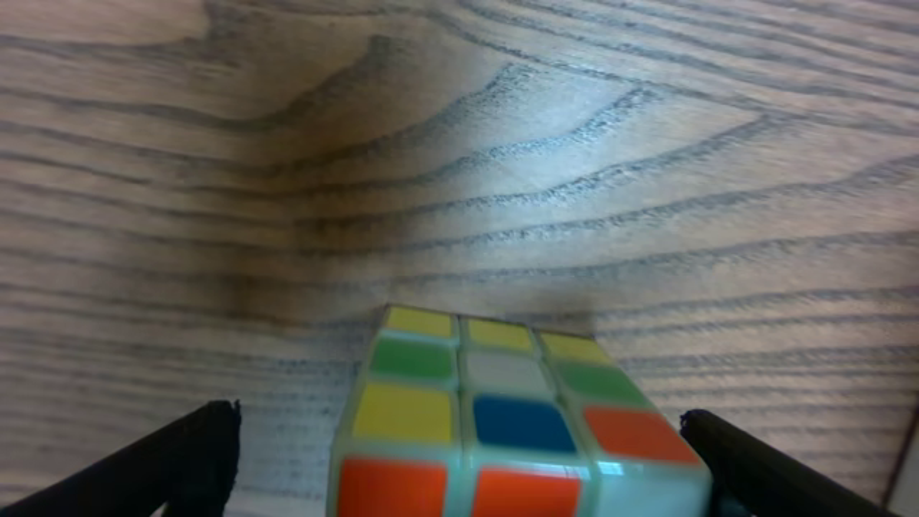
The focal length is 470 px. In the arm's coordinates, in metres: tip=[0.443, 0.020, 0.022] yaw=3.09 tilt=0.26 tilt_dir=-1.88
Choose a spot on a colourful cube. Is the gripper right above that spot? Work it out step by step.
Colourful cube: at (498, 425)
Spot straight below the gripper: (450, 364)
Gap right in the image ≈ 0.005 m
Gap up in the image ≈ 0.012 m, after correcting for the viewing angle (in raw pixels, the point is below the landing spot)
Image right, in the arm's axes = (cos(yaw), sin(yaw)) = (cos(3.09), sin(3.09)) = (-0.999, 0.052)
Image up, in the arm's axes = (-sin(yaw), cos(yaw)) = (-0.052, -0.999)
Move = gap right × image right + gap up × image up = 0.005 × (-0.999, 0.052) + 0.012 × (-0.052, -0.999) = (-0.006, -0.012) m
New position = tip + move = (0.443, 0.020) + (-0.006, -0.012) = (0.437, 0.008) m
Length of the move = √((-0.006)² + (-0.012)²) = 0.013 m
Lined up (within 0.02 m)? 0.013 < 0.02, so yes
